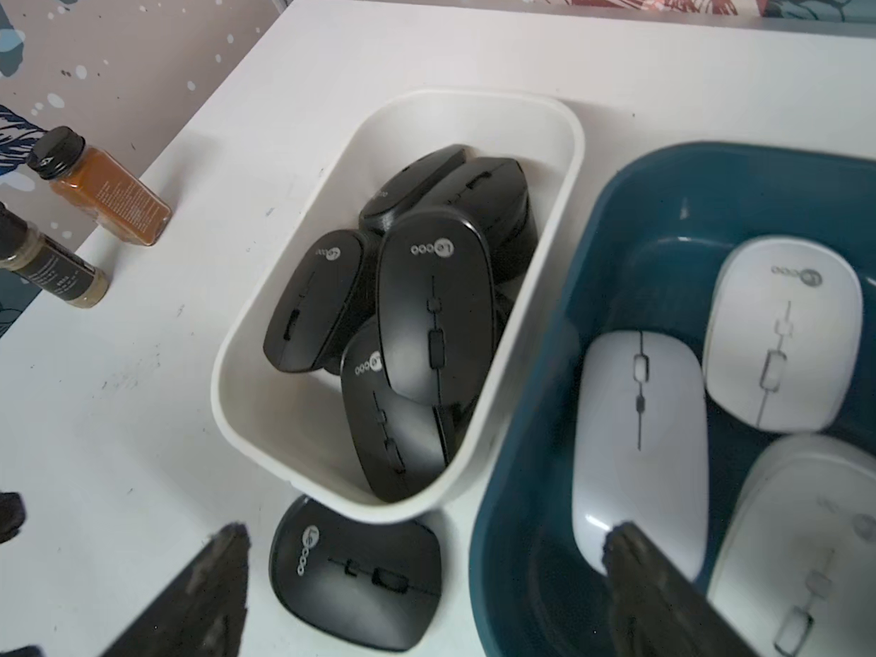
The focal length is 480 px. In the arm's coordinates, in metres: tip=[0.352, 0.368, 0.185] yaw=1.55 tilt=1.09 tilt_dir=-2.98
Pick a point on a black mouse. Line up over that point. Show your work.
Black mouse: pixel (354, 574)
Spot straight below the gripper: (539, 593)
Gap right in the image ≈ -0.085 m
Gap up in the image ≈ 0.006 m
Image right, in the arm's axes = (cos(yaw), sin(yaw)) = (cos(1.55), sin(1.55)) = (0.021, 1.000)
Image up, in the arm's axes = (-sin(yaw), cos(yaw)) = (-1.000, 0.021)
Move = gap right * image right + gap up * image up = -0.085 * (0.021, 1.000) + 0.006 * (-1.000, 0.021) = (-0.008, -0.085) m
Goal = tip + move = (0.352, 0.368) + (-0.008, -0.085) = (0.344, 0.283) m
Length of the move = sqrt((-0.008)^2 + (-0.085)^2) = 0.085 m
Lined up before moving (within 0.02 m)? 0.085 >= 0.02, so no
